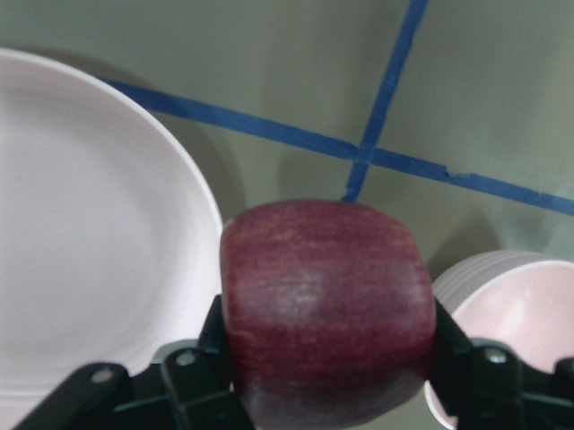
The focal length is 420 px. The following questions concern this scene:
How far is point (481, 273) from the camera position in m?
0.23

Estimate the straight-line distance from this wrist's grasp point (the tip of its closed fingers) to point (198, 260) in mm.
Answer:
84

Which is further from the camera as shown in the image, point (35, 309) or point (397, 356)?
point (35, 309)

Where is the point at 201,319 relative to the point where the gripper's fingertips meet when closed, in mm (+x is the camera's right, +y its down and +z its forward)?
(-60, 17, 61)

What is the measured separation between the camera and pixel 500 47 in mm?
231

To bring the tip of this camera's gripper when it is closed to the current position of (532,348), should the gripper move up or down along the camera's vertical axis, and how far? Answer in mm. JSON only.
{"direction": "down", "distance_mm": 53}

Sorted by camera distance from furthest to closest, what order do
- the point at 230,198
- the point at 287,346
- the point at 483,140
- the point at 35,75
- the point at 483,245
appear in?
the point at 483,245 > the point at 483,140 > the point at 230,198 > the point at 35,75 > the point at 287,346

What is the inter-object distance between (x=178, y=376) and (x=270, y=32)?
165 millimetres

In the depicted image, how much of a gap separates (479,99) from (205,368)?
212 millimetres

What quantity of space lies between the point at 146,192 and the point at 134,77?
0.06m

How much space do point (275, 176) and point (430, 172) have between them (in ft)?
0.30

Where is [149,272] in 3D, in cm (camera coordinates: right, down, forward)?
(-7.8, 3.2, 22.6)

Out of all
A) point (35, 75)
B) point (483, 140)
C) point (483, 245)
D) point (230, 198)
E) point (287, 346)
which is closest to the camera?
point (287, 346)

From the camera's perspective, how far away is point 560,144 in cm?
25.9

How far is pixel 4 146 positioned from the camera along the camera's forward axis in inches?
7.52

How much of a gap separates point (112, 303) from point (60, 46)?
0.13 meters

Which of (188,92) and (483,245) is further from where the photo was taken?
(483,245)

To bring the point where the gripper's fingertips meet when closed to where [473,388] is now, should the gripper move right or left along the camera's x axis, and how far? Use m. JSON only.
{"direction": "right", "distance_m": 0.027}

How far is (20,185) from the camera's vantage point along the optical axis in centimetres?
19.8

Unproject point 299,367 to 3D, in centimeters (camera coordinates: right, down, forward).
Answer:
(0.1, 4.2, 11.4)

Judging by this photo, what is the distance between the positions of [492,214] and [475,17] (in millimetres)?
118

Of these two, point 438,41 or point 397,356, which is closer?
point 397,356

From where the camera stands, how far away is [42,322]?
22.3 cm

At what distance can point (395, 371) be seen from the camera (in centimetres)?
12.0

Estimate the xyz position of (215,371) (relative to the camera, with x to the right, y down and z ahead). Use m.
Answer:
(-0.021, 0.041, 0.110)

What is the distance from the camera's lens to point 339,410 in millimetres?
119

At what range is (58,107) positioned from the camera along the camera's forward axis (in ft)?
0.61
